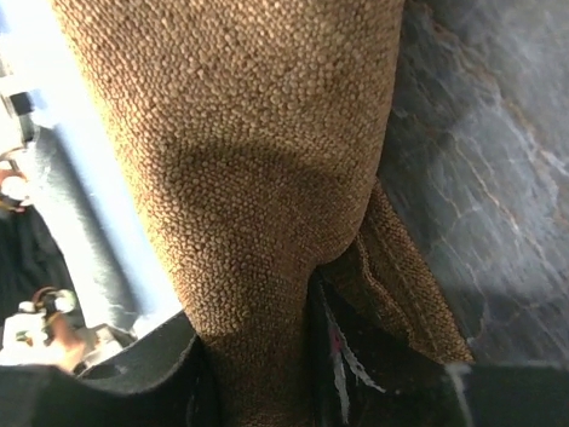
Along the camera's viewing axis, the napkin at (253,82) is 0.07 m out.
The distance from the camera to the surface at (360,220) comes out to 0.10 m.
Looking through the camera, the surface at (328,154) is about 0.08 m away.
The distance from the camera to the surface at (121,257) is 0.52 m.
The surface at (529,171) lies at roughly 0.08 m from the camera.
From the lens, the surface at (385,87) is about 0.08 m away.
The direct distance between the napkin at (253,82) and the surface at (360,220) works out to 0.04 m.
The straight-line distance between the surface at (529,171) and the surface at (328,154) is 0.03 m.
